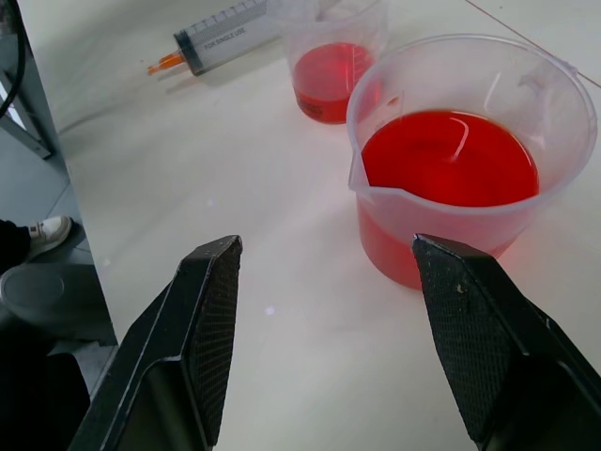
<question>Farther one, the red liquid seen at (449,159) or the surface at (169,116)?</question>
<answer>Checking the red liquid seen at (449,159) against the surface at (169,116), the farther from the camera turns out to be the surface at (169,116).</answer>
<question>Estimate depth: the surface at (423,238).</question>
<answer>Seen from the camera, the surface at (423,238) lies at a depth of 0.099 m.</answer>
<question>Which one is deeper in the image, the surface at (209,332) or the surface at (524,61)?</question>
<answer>Looking at the surface at (524,61) and the surface at (209,332), the one further back is the surface at (524,61).</answer>
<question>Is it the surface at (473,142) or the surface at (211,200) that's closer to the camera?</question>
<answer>Comparing the surface at (473,142) with the surface at (211,200), the nearer to the camera is the surface at (473,142).</answer>
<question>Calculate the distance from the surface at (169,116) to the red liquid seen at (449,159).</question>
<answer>Between the surface at (169,116) and the red liquid seen at (449,159), the distance is 0.233 m.</answer>
